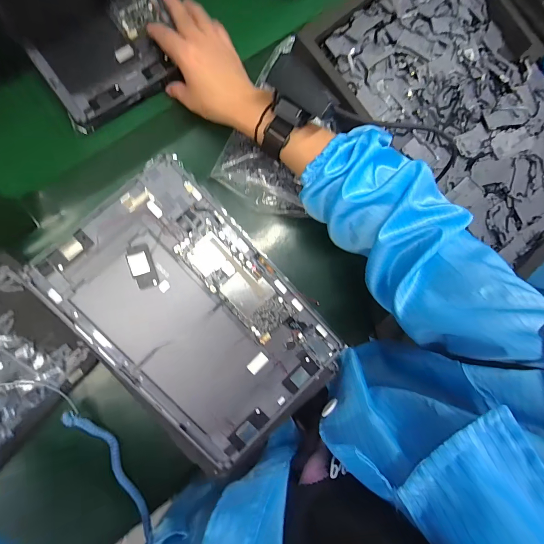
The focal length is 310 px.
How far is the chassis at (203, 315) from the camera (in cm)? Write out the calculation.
Endpoints: (92, 211), (284, 418)
Physical span ≈ 26.6 cm
Span in the image = sqrt((284 - 92)^2 + (418 - 211)^2) = 282 px
Depth = focal length * physical span / span in the image = 310 * 26.6 / 282 = 29.2 cm
